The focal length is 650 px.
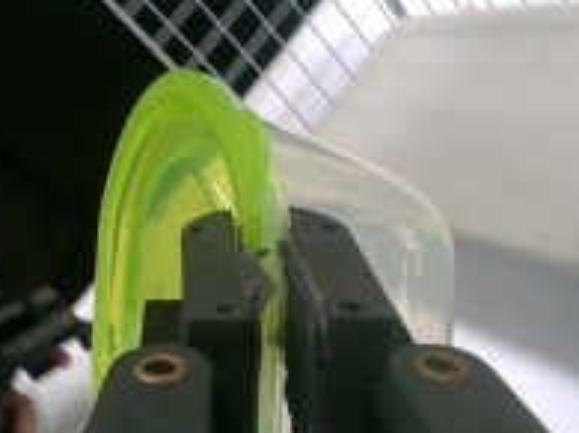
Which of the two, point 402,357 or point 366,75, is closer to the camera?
point 402,357

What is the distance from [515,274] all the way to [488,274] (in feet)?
0.042

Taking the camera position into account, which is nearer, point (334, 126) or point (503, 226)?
point (503, 226)

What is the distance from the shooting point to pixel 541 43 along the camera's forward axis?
1.215ft

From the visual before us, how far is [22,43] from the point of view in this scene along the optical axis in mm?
1149

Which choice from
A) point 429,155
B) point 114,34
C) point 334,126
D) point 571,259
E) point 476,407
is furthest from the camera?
point 114,34

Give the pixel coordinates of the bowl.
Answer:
(170, 191)

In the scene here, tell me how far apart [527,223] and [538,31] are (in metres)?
0.131

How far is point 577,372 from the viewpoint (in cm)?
26.6

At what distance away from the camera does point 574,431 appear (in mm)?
253

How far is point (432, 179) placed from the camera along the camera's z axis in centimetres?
35.9

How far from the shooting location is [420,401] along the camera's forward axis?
2.63 inches

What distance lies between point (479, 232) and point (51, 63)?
3.508 ft

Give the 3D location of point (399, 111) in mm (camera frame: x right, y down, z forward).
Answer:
(66, -65, 413)

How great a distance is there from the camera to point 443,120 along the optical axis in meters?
0.382

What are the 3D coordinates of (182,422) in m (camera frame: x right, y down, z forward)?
(-0.010, 0.020, 0.062)

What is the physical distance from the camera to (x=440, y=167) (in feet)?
1.179

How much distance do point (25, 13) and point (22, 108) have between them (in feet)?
0.579
